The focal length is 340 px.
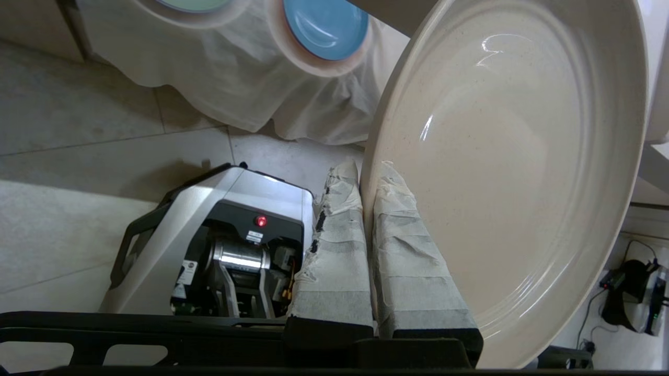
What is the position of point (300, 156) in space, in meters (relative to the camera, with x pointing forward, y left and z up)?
(1.212, 0.126, 0.131)

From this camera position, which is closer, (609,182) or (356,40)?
(609,182)

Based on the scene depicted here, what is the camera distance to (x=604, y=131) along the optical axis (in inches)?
7.29

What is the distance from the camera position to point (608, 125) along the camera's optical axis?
0.603ft

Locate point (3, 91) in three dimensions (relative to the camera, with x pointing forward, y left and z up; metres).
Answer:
(0.791, 0.781, 0.240)

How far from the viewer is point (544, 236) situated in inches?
7.64

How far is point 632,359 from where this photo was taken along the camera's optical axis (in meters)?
2.943

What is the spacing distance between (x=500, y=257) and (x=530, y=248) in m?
0.022

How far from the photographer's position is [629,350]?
2.912 metres

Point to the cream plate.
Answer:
(511, 172)

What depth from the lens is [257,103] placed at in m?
0.719

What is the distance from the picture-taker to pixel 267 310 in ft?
3.011

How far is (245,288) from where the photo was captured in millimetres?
918

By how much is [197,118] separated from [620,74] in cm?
102.4

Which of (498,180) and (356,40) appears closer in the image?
(498,180)

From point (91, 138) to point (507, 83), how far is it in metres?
1.026

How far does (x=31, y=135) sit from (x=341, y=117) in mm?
761

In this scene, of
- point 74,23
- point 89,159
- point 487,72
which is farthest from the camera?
point 89,159
